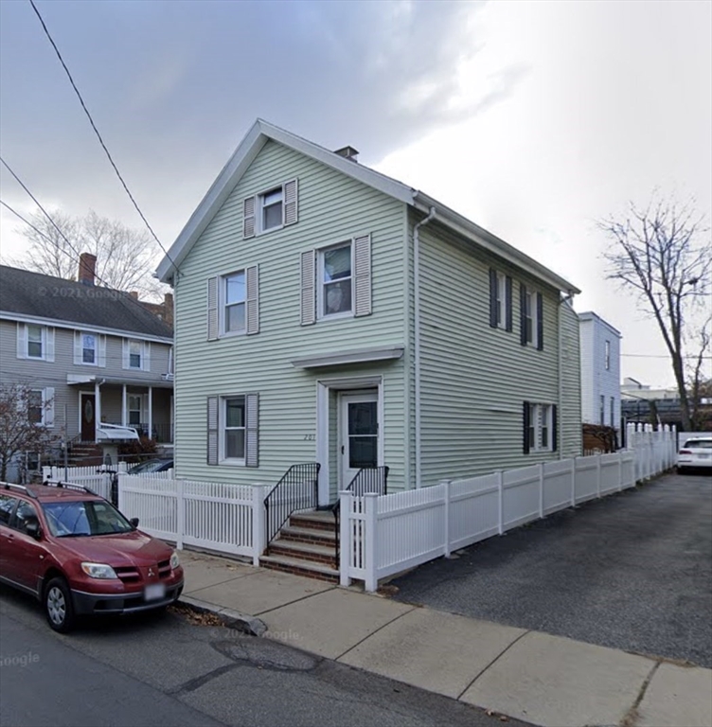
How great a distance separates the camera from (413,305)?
10461 mm

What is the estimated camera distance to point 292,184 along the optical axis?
41.1 feet

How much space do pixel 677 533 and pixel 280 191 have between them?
1061 cm

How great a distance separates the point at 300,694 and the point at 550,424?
12734 millimetres

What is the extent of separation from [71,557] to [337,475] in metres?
5.62

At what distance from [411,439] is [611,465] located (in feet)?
33.0

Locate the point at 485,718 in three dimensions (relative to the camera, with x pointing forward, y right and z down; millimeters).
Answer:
(4574, 1004, 2762)

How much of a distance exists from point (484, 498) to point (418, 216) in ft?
17.1

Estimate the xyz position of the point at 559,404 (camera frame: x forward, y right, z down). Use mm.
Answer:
(16562, 5713, 1159)

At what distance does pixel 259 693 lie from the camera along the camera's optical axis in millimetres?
4977

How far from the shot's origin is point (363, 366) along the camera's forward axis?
1085cm

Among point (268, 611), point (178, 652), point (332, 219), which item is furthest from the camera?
point (332, 219)

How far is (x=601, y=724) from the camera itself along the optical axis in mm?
4457

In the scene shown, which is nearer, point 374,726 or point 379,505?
point 374,726

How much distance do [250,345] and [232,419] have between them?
1846 millimetres

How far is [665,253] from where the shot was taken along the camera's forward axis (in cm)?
2961

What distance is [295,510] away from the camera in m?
10.8

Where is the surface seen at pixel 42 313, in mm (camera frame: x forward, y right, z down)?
(26344, -14043, -2224)

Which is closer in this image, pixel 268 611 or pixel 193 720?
pixel 193 720

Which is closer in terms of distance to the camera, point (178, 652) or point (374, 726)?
point (374, 726)

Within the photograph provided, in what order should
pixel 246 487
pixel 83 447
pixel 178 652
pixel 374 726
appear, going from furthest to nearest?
pixel 83 447, pixel 246 487, pixel 178 652, pixel 374 726

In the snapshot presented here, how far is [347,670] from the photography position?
550cm

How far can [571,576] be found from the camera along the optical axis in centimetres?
829
